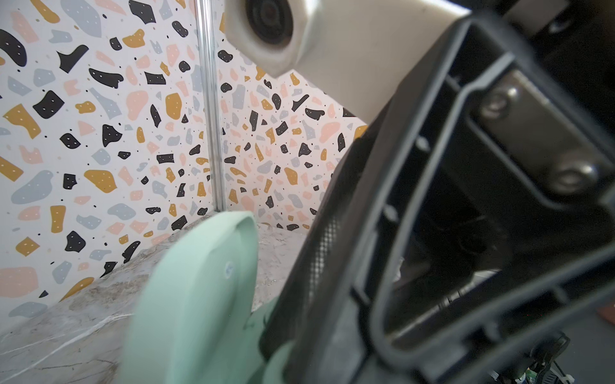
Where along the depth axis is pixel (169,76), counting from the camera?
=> Looks like 55.9 cm.
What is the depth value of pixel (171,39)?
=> Roughly 54.6 cm from the viewpoint.
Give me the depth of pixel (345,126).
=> Roughly 62.8 cm from the viewpoint.
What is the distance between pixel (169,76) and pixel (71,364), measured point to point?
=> It's about 58.4 cm.
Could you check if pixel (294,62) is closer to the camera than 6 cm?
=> No.
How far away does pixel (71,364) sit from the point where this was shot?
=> I'd say 31.5 cm.
